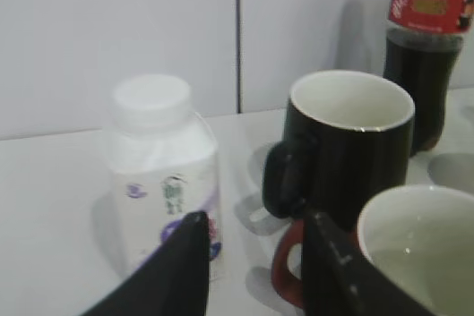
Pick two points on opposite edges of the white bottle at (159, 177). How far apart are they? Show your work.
True span ≈ 5.3 cm
Edges: (112, 179), (217, 175)
Apparent span = √((217 - 112)² + (179 - 175)²) = 105 px
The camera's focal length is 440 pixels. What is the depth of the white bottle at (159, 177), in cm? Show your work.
Depth = focal length · true span / apparent span = 440 · 5.3 / 105 = 22.2 cm
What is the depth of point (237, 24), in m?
0.40
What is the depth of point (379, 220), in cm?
21.6
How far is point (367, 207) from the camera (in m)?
0.21
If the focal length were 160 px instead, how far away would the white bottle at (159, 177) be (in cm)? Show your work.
Depth = focal length · true span / apparent span = 160 · 5.3 / 105 = 8.1 cm
